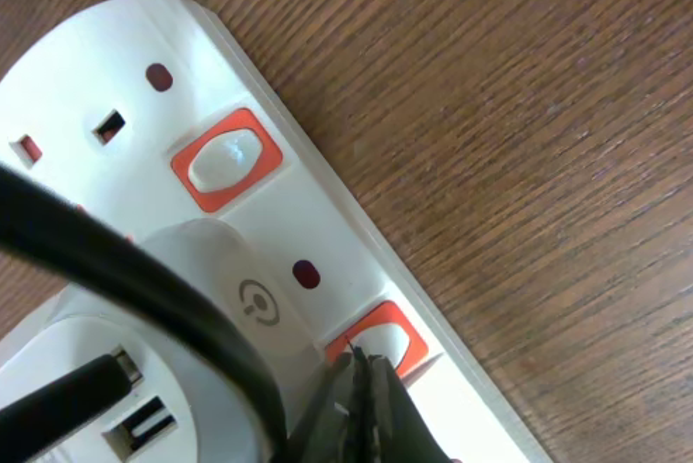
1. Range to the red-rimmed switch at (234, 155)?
101 mm
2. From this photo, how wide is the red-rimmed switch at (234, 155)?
21 mm
